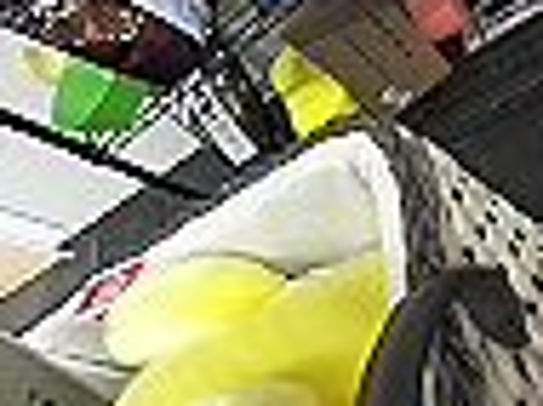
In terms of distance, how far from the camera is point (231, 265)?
14.69 inches

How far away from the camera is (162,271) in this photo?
1.257ft

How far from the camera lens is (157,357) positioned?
354 millimetres

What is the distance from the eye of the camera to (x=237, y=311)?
0.354m

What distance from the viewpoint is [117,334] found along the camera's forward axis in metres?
0.366

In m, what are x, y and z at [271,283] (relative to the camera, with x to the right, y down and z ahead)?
(0.000, 0.060, 0.370)

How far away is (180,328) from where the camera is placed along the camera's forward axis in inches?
14.00

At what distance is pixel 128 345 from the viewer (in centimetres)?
36.3

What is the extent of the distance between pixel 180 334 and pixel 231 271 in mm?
58

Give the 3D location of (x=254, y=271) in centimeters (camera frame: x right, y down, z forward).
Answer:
(-1.3, 5.1, 37.2)

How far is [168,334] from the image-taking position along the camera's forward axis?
357 mm

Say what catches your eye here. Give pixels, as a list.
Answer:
- basket [522, 311]
